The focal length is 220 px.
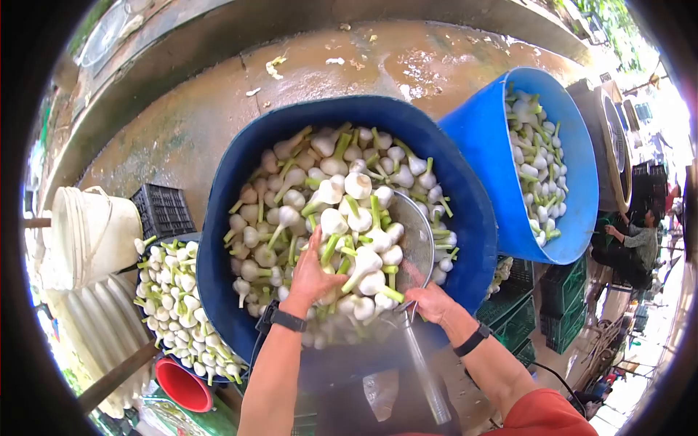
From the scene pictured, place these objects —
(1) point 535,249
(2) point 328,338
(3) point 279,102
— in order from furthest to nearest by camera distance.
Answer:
(3) point 279,102 > (2) point 328,338 > (1) point 535,249

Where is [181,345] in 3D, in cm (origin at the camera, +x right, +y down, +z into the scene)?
(-66.3, 47.9, 50.4)

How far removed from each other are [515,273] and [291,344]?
128.7 centimetres

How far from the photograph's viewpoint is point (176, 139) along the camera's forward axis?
0.806m

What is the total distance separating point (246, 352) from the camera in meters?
0.346

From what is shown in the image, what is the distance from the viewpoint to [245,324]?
1.360 ft

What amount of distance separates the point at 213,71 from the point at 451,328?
1467 millimetres

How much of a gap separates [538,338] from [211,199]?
8.017 feet

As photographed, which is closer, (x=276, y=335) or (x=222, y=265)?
(x=276, y=335)

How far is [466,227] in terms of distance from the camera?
523 millimetres

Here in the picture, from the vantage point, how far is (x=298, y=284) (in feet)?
1.157

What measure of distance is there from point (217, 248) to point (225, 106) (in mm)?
836

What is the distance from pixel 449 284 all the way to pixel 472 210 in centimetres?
22.1

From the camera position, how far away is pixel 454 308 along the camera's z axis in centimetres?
34.5

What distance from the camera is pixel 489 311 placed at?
2.947 feet

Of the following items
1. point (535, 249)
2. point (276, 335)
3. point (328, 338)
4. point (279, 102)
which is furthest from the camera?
point (279, 102)

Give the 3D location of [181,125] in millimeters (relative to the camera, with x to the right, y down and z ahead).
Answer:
(-937, -464, 808)

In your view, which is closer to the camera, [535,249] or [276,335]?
[276,335]

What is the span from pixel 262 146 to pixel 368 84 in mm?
766

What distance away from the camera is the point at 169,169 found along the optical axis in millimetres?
812

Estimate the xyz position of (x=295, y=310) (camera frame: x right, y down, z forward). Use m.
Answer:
(-0.106, 0.152, 0.323)

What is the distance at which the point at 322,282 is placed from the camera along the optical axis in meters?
0.367

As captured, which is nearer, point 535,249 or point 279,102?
point 535,249
